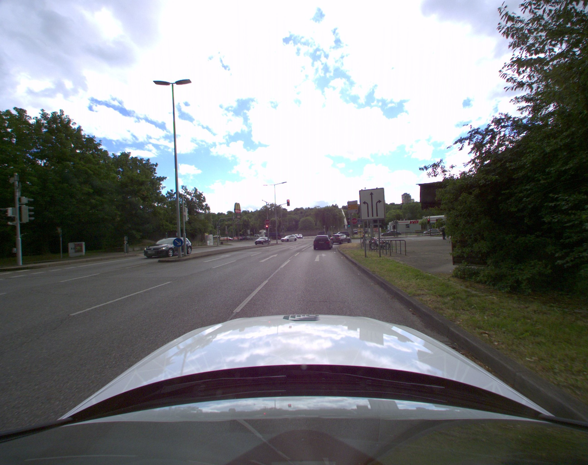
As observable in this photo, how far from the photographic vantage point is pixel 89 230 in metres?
29.0

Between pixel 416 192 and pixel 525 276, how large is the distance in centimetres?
358

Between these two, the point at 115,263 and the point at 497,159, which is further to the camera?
the point at 115,263

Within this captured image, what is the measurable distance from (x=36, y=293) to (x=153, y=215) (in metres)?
26.3

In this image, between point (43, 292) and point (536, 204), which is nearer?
point (536, 204)

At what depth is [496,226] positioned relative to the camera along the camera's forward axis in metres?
5.44

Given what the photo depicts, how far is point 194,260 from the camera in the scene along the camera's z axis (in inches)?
541

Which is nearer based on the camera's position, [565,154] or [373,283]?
[565,154]

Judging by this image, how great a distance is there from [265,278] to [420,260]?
6.91 meters

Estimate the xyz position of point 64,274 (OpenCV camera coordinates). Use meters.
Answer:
(-9.92, 1.83, 9.35)

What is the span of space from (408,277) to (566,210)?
3.36m

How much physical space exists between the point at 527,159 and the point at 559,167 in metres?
0.64

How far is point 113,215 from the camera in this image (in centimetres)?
2354

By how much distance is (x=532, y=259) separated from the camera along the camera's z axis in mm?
5252

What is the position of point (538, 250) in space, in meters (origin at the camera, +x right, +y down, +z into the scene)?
(5.13, 0.40, 4.69)

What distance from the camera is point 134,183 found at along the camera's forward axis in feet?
90.0

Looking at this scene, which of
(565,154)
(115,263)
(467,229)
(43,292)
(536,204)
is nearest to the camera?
(565,154)

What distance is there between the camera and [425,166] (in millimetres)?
6200

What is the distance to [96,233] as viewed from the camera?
34.4 m

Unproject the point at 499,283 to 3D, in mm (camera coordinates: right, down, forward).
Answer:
(4390, 1111, 4794)

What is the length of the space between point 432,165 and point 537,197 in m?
2.25

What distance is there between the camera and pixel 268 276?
7981mm

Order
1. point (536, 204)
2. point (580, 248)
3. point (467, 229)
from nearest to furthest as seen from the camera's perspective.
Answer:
point (580, 248)
point (536, 204)
point (467, 229)
